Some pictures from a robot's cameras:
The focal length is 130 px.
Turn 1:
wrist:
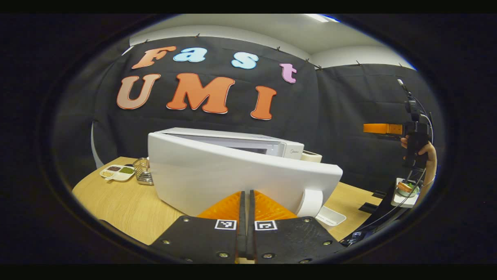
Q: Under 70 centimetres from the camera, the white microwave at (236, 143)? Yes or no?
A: Yes.
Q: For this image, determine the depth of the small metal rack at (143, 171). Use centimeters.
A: 38.2 centimetres.
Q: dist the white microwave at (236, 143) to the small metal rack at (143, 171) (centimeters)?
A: 41.8 centimetres.
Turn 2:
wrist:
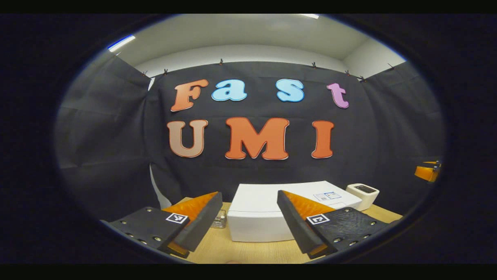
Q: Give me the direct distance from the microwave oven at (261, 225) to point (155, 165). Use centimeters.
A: 94.3 centimetres.
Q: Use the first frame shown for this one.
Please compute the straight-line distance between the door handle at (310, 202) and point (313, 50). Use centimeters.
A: 209.6 centimetres.
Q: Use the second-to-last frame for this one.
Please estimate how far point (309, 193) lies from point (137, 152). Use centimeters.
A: 89.3 centimetres.
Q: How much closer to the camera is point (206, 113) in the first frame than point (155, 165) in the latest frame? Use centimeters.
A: 12.4 centimetres.
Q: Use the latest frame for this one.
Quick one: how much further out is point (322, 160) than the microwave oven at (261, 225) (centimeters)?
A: 41.2 centimetres.
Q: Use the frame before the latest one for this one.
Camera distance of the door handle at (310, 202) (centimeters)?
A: 12.0 centimetres.
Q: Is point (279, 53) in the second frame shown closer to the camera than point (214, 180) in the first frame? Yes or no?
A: No.
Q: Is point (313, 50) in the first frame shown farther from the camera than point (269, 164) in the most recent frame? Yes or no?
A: Yes.
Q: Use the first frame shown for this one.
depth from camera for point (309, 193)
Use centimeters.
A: 12.9 centimetres.
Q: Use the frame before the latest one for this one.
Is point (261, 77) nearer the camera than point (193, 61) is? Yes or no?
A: No.
